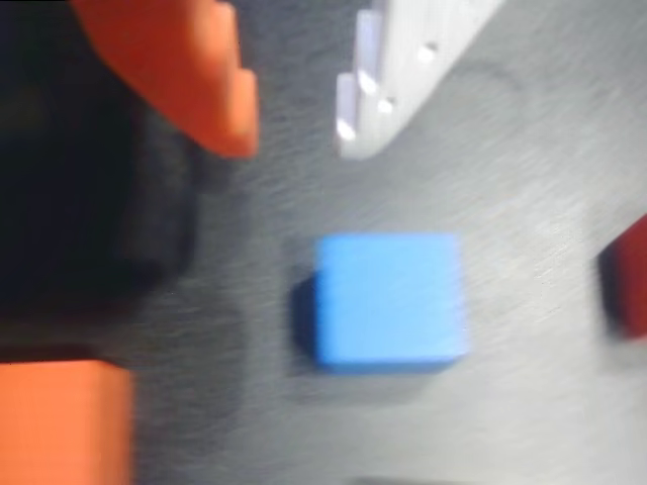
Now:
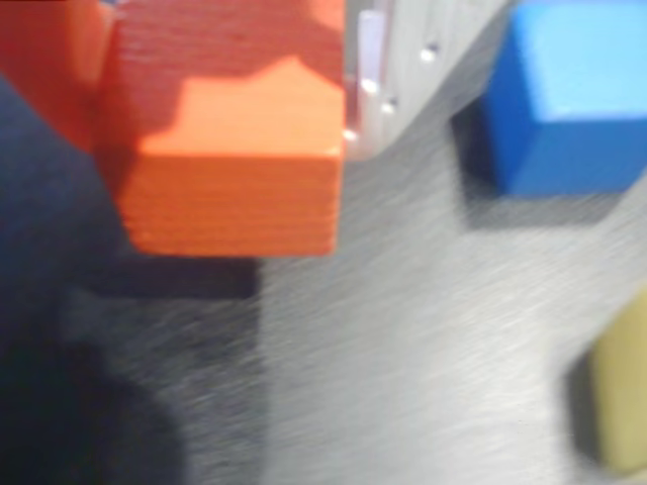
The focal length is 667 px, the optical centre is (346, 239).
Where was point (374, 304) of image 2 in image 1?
[236, 459]
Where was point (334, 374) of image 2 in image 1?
out of view
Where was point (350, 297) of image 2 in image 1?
[217, 452]
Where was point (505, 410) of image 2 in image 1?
out of view
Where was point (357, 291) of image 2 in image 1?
[223, 447]
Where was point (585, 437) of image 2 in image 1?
out of view
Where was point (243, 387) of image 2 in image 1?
out of view
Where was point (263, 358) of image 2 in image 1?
out of view
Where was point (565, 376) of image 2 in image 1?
out of view
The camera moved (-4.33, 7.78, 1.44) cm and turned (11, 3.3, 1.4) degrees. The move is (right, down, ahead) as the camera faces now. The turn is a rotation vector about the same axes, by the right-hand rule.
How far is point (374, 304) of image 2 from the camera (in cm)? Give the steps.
In image 1: (236, 459)
Lens distortion: small
Without the rotation = (236, 459) rotated by (-11, -3.3, -1.4) degrees = (192, 620)
Shift in y = 620 - 304 = 316 px
Pixels from centre = 620 - 239 = 381 px
Depth = (focal length · move down - pixels from centre · move ahead) / shift = (667 · 7.78 - 381 · 1.44) / 316 = (5189.26 - 548.64) / 316 = 4640.62 / 316 = 14.7 cm
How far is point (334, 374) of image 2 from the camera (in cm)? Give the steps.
In image 1: out of view, so can't triangulate
Depth ≈ 13.6 cm
